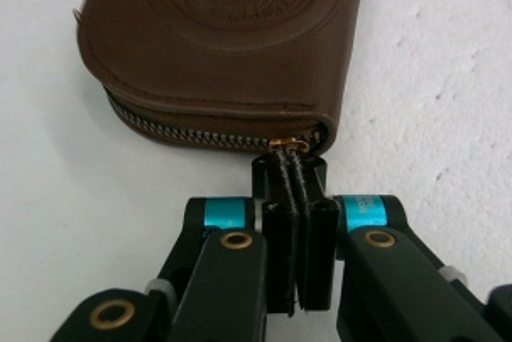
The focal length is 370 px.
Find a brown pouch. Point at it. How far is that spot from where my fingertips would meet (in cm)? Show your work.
Where the fingertips would meet: at (285, 224), depth ≈ 11.2 cm
Brown pouch: at (220, 71), depth ≈ 9.9 cm
Ahead = object depth - fingertip depth = 9.9 - 11.2 = -1.3 cm
Right of the fingertips ≈ -1.9 cm
Down from the fingertips ≈ -4.2 cm
Straight-line distance = sqrt(ahead^2 + right^2 + down^2) = sqrt((-1.3)^2 + (-1.9)^2 + (-4.2)^2) = 4.8 cm
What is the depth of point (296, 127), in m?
0.093
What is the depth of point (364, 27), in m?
0.145
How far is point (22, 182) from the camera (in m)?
0.116
